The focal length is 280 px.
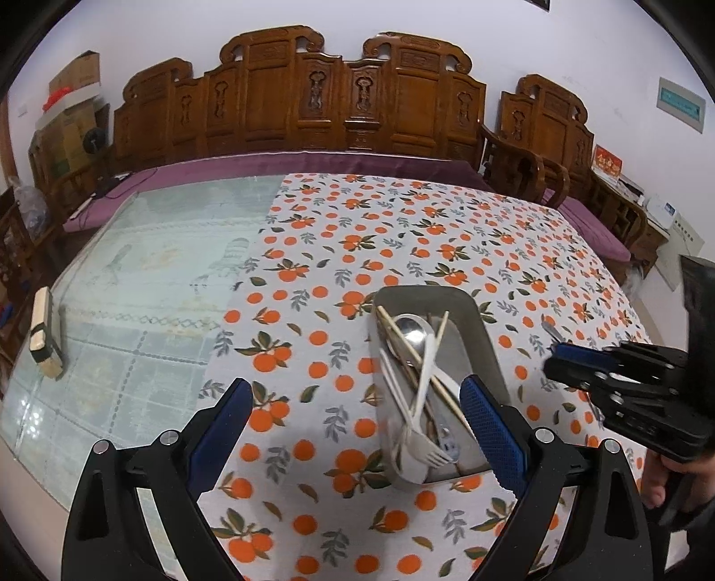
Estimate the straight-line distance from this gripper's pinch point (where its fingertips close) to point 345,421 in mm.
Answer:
148

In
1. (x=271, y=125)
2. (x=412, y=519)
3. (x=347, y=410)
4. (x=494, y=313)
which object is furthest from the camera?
(x=271, y=125)

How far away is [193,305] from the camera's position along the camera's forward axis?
13.53 inches

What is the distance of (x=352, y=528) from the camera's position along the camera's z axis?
181 mm

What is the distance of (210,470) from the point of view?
6.8 centimetres

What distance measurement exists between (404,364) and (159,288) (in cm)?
38.7

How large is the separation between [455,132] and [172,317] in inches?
53.37

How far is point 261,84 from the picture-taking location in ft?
3.077

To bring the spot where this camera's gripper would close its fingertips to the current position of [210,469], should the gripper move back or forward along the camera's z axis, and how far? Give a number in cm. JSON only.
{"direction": "back", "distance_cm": 6.2}

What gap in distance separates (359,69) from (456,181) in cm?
70.6

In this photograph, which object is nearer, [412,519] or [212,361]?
[412,519]

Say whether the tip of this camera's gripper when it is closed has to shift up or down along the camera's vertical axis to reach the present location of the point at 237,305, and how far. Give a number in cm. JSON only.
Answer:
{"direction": "up", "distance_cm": 3.4}

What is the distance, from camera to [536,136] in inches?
41.14

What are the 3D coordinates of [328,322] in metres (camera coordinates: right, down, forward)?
(-0.035, 0.023, 0.335)

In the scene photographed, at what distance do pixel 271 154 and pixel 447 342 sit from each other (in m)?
1.146

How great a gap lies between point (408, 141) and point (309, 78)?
22.29 inches

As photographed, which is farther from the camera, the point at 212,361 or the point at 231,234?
the point at 231,234

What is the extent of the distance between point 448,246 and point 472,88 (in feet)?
3.724

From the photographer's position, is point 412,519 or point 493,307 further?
point 493,307

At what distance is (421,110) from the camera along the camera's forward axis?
1032mm

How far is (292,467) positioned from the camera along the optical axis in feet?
0.714

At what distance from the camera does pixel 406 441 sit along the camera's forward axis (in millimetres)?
235

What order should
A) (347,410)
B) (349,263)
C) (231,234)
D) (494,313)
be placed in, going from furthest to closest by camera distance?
(231,234) → (349,263) → (494,313) → (347,410)

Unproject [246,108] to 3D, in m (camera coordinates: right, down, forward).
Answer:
(-0.534, -0.945, 1.001)

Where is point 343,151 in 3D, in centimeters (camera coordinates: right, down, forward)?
(-6.3, -70.7, 113.0)

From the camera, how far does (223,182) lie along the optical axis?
2.023ft

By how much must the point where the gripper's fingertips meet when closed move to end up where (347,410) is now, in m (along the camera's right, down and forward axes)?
(-0.009, 0.072, 0.131)
